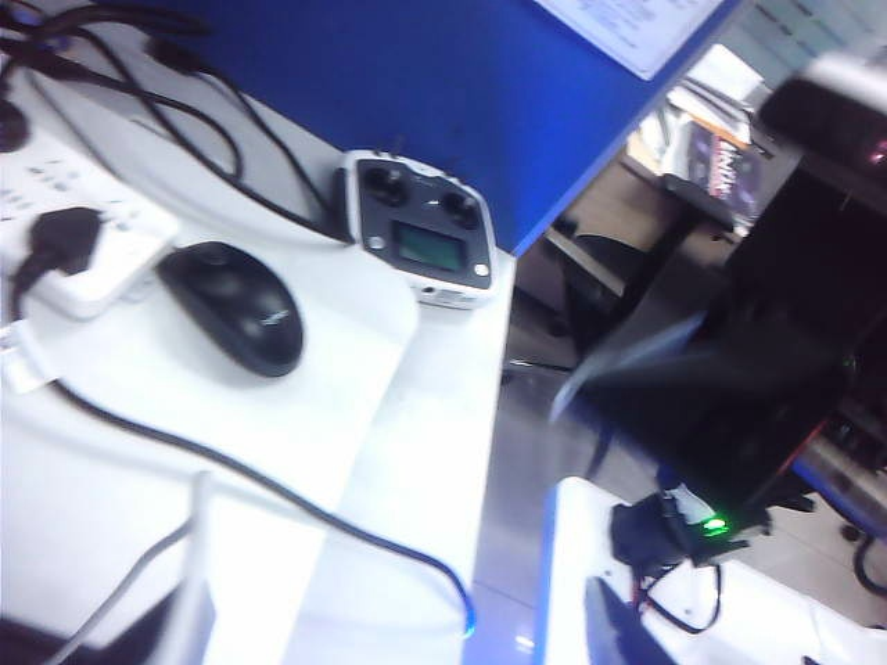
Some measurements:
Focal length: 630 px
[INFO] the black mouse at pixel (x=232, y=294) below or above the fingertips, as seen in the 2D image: Above.
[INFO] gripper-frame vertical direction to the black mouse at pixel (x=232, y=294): Down.
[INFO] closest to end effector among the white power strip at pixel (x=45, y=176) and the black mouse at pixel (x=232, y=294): The black mouse.
